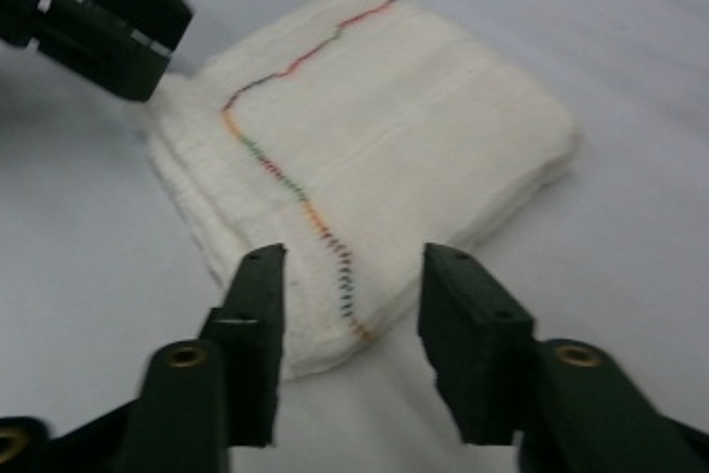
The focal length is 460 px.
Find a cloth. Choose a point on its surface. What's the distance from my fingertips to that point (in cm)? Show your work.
Where the fingertips would meet: at (350, 277), depth ≈ 11.2 cm
Cloth: at (356, 141), depth ≈ 16.5 cm
Ahead = object depth - fingertip depth = 16.5 - 11.2 = 5.3 cm
Right of the fingertips ≈ 0.6 cm
Down from the fingertips ≈ -4.6 cm
Straight-line distance = √(ahead² + right² + down²) = √(5.3² + 0.6² + (-4.6)²) = 7.0 cm
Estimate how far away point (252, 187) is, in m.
0.172
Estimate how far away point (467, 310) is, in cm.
7.6
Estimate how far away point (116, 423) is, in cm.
6.4
